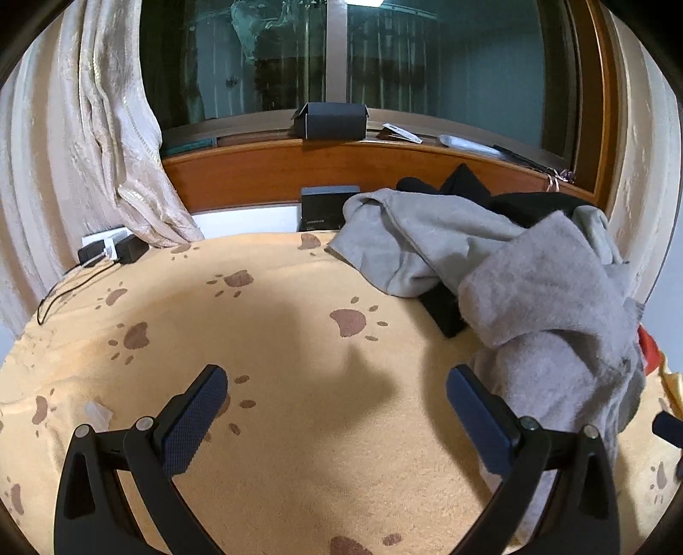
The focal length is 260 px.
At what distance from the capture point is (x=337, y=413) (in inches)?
7.29

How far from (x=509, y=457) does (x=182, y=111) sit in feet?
2.651

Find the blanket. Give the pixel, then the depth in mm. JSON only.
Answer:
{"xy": [278, 427], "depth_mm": 173}

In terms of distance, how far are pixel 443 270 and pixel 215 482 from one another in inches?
11.87

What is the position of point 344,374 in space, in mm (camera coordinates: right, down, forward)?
(7, 71, 216)

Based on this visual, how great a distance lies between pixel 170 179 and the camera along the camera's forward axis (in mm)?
371

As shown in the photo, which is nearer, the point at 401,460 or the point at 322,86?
the point at 401,460

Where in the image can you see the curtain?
[86,149]

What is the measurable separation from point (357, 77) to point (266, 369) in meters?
0.594

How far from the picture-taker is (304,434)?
0.555 feet

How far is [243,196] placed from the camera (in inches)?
16.42

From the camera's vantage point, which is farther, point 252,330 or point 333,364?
point 252,330

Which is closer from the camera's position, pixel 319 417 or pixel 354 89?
pixel 319 417

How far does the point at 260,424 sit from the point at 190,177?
415 millimetres

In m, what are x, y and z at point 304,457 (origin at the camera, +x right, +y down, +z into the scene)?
(-0.022, 0.115, 0.153)

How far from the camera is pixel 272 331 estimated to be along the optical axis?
0.256 metres

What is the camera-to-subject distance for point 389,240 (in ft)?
1.115

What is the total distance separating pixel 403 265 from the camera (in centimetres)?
31.1

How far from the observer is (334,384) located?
8.17 inches

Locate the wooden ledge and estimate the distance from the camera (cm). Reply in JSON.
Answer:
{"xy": [256, 175], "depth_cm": 39.5}

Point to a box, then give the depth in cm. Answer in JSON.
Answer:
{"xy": [331, 120], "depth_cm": 33.0}
